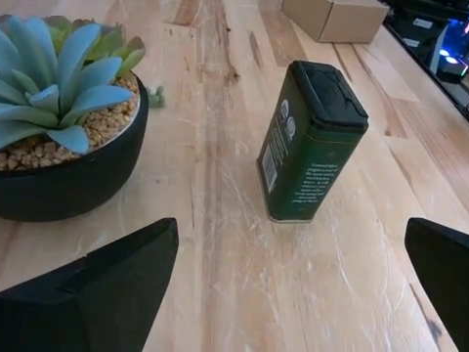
In the real world, how long is the dark tin in meters? Answer in a sentence.
The maximum extent of the dark tin is roughly 0.098 m.
what is distance of the dark tin to the camera
(in meters) Answer in a sentence.
In this image, the depth of the dark tin is roughly 0.162 m.
